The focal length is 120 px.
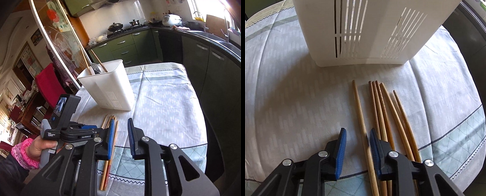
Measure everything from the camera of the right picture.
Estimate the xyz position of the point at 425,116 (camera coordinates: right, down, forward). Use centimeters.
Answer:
(8.5, 2.5, 15.1)

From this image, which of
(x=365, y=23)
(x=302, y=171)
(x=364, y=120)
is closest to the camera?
(x=302, y=171)

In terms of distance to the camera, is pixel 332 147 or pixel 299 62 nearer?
pixel 332 147

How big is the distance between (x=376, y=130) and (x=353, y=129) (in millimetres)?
26

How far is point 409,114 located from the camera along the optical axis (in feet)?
0.482

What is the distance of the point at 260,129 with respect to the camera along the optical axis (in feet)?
0.340

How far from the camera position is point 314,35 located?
0.087 meters

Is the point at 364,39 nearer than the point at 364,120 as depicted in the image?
Yes

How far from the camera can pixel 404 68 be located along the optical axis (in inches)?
6.56

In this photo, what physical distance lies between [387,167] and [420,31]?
0.404 feet

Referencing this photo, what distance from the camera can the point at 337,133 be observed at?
0.407 feet

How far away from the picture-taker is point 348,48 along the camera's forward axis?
0.116 m

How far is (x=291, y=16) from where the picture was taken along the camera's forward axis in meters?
0.168

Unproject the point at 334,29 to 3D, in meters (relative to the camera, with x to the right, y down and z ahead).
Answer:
(-0.026, -0.058, 0.086)

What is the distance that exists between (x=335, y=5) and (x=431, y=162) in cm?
12.8

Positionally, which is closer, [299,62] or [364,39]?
[364,39]

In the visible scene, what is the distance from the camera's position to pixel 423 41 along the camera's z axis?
0.372 ft

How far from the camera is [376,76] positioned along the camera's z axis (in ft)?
0.504

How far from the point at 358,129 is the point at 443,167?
15.0cm

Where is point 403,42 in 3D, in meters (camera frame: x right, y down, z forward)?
(0.042, -0.060, 0.115)

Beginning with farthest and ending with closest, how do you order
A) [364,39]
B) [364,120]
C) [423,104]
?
1. [423,104]
2. [364,120]
3. [364,39]

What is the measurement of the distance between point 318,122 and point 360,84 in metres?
0.067

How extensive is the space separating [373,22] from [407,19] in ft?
0.098
